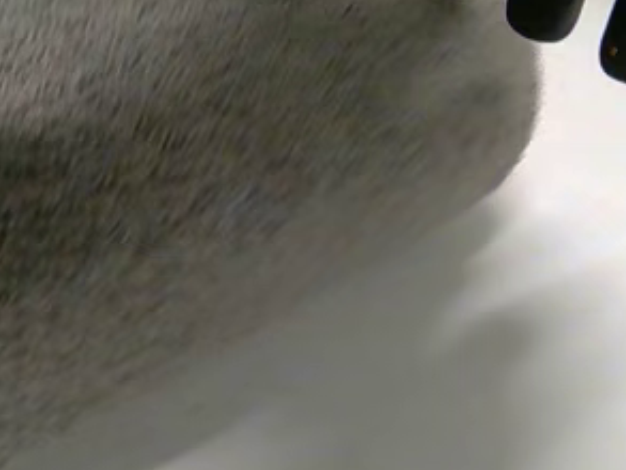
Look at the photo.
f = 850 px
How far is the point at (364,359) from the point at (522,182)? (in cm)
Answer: 11.5 centimeters
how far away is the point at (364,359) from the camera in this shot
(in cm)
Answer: 18.4 centimeters
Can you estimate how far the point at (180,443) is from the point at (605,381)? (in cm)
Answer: 10.8 centimeters
